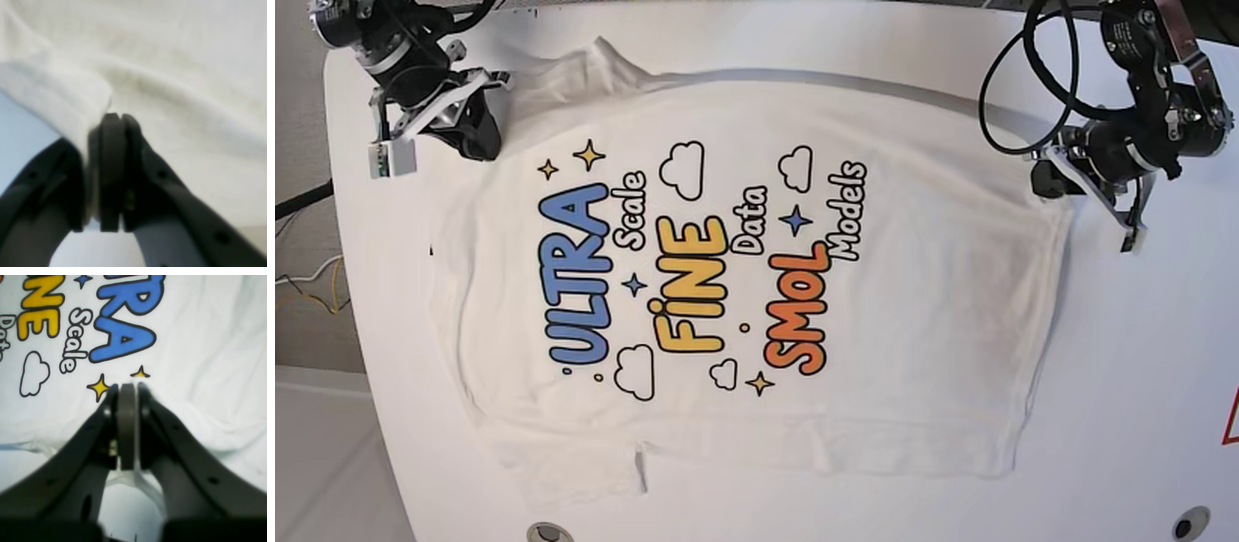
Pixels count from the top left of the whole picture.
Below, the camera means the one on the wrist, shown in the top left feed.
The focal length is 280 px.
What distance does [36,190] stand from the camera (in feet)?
0.25

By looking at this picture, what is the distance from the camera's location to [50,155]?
9.4 centimetres

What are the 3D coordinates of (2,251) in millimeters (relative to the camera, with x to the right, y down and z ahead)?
(-29, 26, 57)

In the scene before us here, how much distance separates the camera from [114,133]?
0.10 m

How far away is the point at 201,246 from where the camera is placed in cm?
6.2

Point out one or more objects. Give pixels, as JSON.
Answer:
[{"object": "T-shirt", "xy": [202, 65]}]

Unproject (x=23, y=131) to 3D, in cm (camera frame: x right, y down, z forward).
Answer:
(-5.6, -0.1, 13.5)

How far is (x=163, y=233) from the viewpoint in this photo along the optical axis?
0.262 ft

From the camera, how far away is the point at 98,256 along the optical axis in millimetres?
160

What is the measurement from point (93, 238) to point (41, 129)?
0.233ft

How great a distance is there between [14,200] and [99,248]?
0.339 feet

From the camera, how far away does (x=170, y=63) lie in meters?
0.15

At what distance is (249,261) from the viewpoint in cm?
5.9
